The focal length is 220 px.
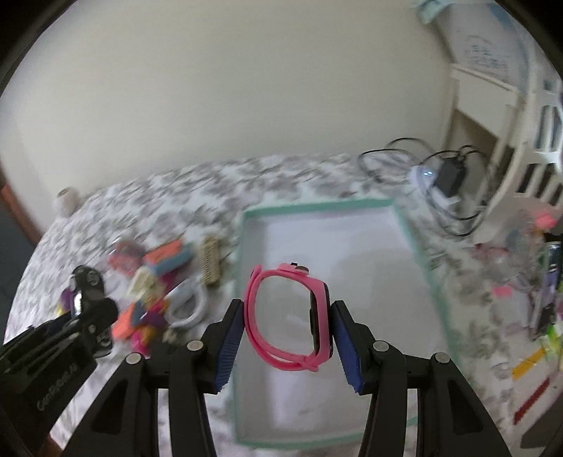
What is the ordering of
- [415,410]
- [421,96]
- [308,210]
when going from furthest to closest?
[421,96] → [308,210] → [415,410]

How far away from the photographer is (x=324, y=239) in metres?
0.30

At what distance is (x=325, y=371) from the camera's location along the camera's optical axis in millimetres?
196

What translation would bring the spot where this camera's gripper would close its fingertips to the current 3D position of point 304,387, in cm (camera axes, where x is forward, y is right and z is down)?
(5.8, 1.8, 10.6)

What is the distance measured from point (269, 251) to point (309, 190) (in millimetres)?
148

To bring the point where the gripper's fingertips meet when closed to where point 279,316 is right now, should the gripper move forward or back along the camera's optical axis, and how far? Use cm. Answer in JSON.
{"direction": "forward", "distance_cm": 11.0}

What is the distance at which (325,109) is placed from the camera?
417 mm

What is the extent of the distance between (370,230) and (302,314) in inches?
6.44

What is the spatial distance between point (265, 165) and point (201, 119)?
0.671 ft

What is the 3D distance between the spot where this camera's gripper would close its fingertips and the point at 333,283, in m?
0.14

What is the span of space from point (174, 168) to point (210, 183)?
0.661ft

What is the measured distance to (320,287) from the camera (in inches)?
4.62

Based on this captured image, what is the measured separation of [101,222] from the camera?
0.40 m

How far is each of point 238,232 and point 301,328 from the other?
16.1 centimetres

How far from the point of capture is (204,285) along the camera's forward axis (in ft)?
0.90

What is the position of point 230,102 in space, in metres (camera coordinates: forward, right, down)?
(0.403, -0.125, -0.331)

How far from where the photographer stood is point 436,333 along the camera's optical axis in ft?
0.66

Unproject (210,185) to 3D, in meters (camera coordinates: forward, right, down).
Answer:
(0.423, -0.157, -0.132)

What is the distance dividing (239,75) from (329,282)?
0.46m

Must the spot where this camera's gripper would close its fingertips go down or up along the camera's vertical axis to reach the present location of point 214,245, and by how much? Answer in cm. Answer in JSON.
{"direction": "up", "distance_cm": 3.9}

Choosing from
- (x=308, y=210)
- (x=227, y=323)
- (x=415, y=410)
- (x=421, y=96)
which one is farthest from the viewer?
(x=421, y=96)

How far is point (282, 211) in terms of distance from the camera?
317 mm

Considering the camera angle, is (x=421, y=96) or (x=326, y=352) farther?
(x=421, y=96)

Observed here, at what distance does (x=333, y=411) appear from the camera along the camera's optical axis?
0.550 feet

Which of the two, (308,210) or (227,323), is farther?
(308,210)

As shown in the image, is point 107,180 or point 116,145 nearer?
point 116,145

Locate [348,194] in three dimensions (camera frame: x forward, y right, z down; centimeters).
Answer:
(36.4, 11.2, -9.4)
